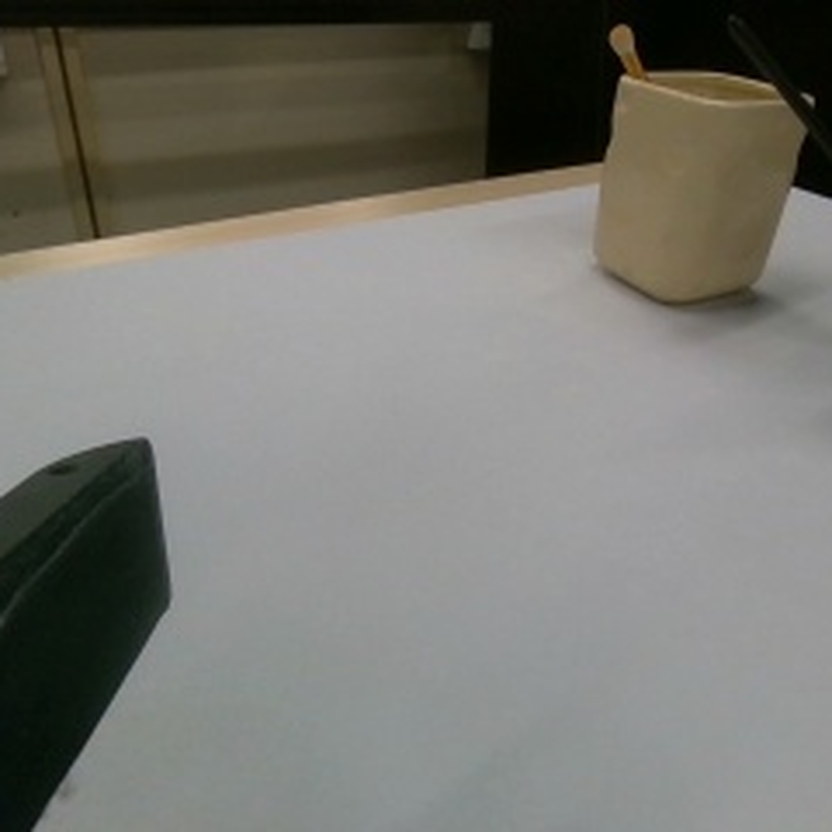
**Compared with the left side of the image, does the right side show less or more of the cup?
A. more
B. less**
A. more

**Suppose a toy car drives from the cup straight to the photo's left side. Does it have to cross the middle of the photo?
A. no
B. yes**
B. yes

